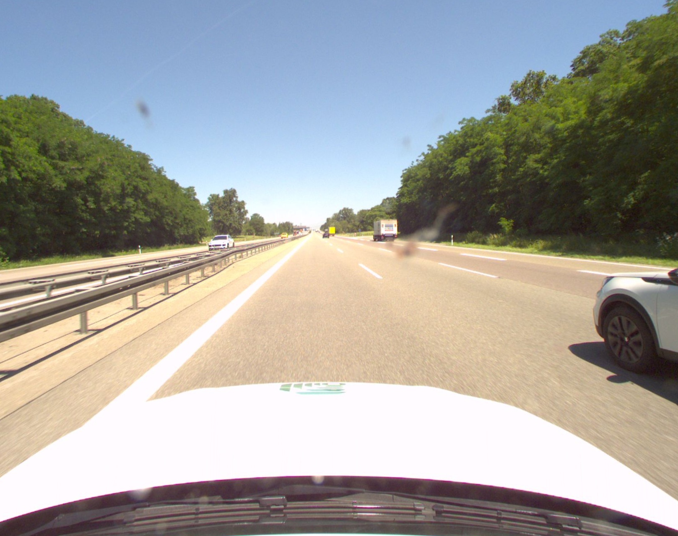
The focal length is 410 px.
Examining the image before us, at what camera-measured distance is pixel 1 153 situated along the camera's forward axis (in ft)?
98.4

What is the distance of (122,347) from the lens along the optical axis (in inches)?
213

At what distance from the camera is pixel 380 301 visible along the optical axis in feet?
29.8

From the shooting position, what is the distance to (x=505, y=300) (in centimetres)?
919

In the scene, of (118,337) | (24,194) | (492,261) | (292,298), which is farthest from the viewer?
(24,194)

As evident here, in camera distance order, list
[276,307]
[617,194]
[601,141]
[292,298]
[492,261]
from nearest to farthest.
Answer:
[276,307] → [292,298] → [492,261] → [617,194] → [601,141]

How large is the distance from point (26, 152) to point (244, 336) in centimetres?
3741

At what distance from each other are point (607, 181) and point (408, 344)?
94.5 feet

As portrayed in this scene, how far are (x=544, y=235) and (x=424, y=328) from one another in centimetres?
3477

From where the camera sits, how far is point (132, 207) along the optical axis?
5469 cm

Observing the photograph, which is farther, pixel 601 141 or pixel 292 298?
pixel 601 141

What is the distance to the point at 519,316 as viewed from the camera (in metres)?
7.49

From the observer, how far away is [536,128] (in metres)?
38.8

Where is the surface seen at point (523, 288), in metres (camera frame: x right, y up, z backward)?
(4.73, -0.48, -11.03)

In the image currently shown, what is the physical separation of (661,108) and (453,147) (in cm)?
3645

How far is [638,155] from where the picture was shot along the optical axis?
81.0ft

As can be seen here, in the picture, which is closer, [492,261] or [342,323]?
[342,323]

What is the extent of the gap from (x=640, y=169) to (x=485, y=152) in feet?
66.6

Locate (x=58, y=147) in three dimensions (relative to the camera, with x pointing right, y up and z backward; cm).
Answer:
(-2741, 1158, -3676)

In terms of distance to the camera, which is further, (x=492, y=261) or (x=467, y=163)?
(x=467, y=163)

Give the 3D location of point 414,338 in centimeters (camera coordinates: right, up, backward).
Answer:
(104, -96, -596)

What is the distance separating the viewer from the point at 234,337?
598 centimetres

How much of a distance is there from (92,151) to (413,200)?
54279 mm
